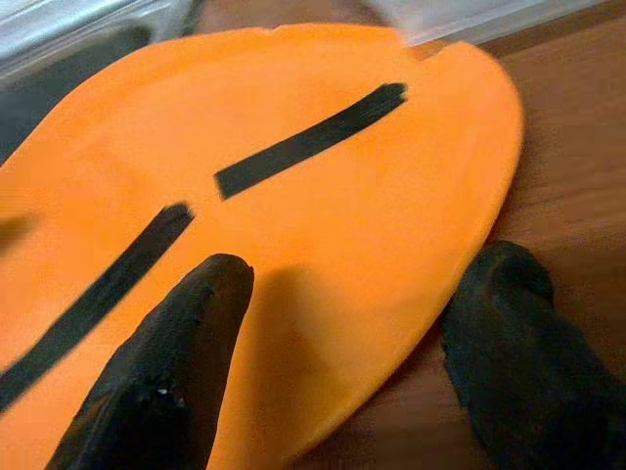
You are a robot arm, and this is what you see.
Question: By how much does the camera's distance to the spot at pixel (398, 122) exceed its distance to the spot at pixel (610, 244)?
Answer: around 3.9 centimeters

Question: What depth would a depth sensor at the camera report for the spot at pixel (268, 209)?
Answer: around 13.7 centimeters

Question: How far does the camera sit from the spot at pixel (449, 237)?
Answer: around 10.2 centimeters

